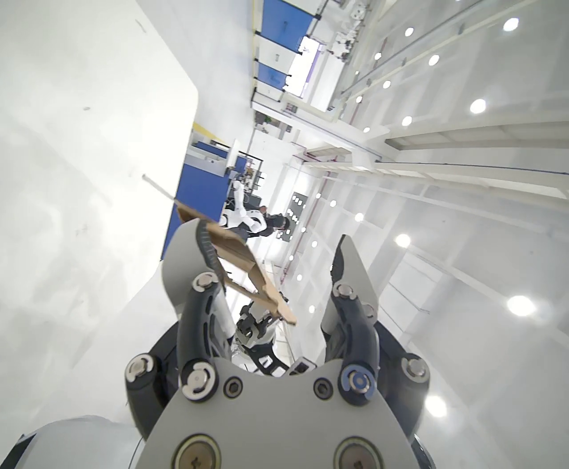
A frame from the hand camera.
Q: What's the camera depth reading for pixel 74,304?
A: 32.7 cm
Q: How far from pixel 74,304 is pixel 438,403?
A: 570.7 cm
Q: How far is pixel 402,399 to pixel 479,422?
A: 553.4 cm
